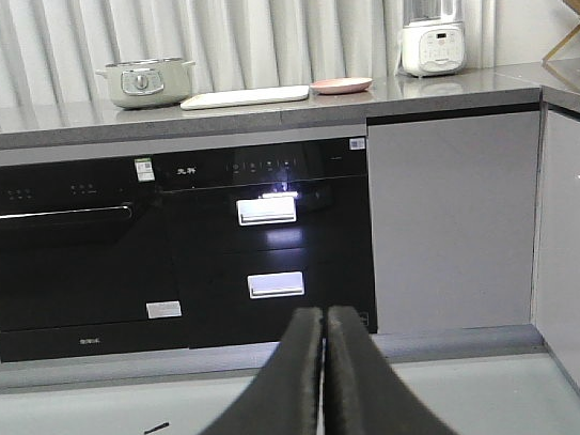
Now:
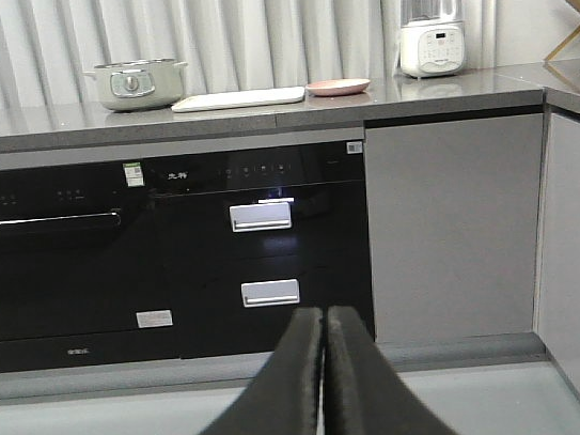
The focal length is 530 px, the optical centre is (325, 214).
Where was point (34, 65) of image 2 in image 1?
[46, 65]
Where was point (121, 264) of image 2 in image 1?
[131, 257]
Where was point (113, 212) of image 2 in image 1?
[125, 205]
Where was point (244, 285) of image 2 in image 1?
[250, 277]
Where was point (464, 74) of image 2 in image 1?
[464, 73]
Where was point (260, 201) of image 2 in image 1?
[265, 195]
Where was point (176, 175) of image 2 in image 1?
[185, 170]
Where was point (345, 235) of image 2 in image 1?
[348, 229]
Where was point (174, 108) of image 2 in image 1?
[183, 106]
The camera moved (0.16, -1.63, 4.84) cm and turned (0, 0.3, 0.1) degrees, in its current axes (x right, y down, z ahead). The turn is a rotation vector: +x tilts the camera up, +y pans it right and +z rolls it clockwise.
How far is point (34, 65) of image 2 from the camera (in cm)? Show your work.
In image 1: (46, 65)
Lens distortion: small
With the camera's turn undone = (46, 65) rotated by (0, -0.3, -0.1) degrees = (42, 65)
Disparity in x = 42 - 34 = 8 px, too small to triangulate
Depth: about 196.0 cm
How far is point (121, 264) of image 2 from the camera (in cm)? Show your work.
In image 1: (131, 257)
Lens distortion: small
With the camera's turn undone = (131, 257) rotated by (0, -0.3, -0.1) degrees = (128, 257)
Disparity in x = 128 - 121 = 7 px, too small to triangulate
Depth: about 150.6 cm
